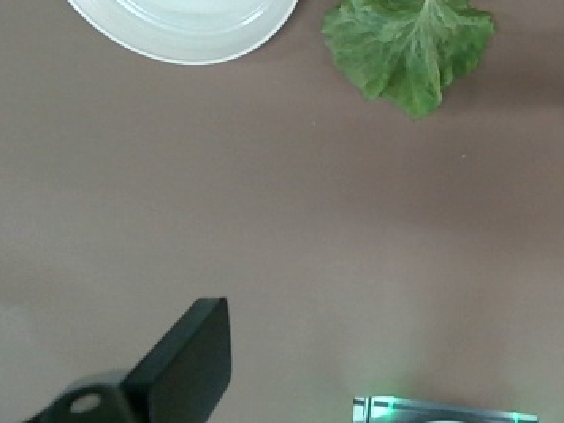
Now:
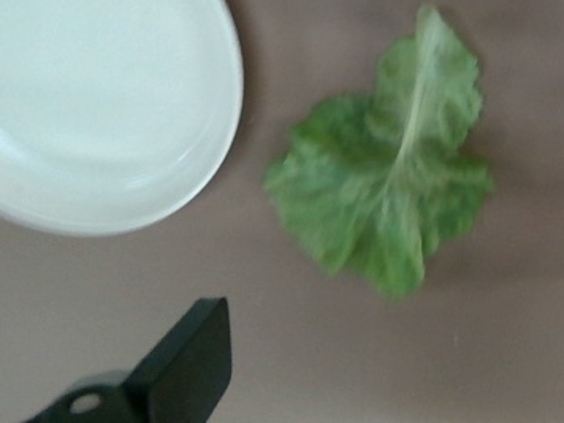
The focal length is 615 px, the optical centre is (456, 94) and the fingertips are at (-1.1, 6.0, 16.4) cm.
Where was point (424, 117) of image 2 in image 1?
out of view
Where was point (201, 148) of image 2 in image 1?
[275, 1]
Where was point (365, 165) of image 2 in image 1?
[398, 13]
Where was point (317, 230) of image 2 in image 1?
[361, 65]
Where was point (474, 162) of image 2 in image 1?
[480, 13]
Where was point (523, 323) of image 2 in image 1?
[515, 143]
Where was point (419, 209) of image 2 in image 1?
[438, 49]
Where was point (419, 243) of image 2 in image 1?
[438, 74]
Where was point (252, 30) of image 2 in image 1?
out of view
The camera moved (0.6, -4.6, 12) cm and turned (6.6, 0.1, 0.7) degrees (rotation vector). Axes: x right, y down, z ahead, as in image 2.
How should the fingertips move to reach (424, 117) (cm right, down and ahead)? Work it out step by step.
In image 1: out of view, so can't triangulate
Depth by eye ≈ 32.9 cm
Right of the camera = (x - centre x) × depth / focal length = (424 - 456) × 32.9 / 615 = -1.7 cm
Down from the camera = (y - centre y) × depth / focal length = (117 - 94) × 32.9 / 615 = 1.2 cm
Offset = (right, down, depth) - fingertips = (-1.7, 1.2, 32.9) - (-1.1, 6.0, 16.4) = (-0.6, -4.8, 16.5) cm
Would the fingertips close on that exact spot? no
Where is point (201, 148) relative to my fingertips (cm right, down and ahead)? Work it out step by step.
In image 1: (275, 1)
Lens distortion: small
Corrected for the turn = (275, 1) rotated by (-6.6, -0.1, -0.7) degrees = (275, 75)
Disparity in x = 275 - 201 = 74 px
Pixels from centre = 275 - 456 = -181 px
Depth = (focal length × move right - pixels from centre × move ahead) / disparity = (615 × 0.6 - (-181) × 12) / 74 = (369 - (-2172)) / 74 = 2541 / 74 = 34.3 cm
Right of the camera = (x - centre x) × depth / focal length = (201 - 456) × 34.3 / 615 = -14.2 cm
Down from the camera = (y - centre y) × depth / focal length = (148 - 94) × 34.3 / 615 = 3.0 cm
Offset = (right, down, depth) - fingertips = (-14.2, 3.0, 34.3) - (-1.1, 6.0, 16.4) = (-13.1, -3.0, 17.9) cm
Would the fingertips close on that exact spot? no
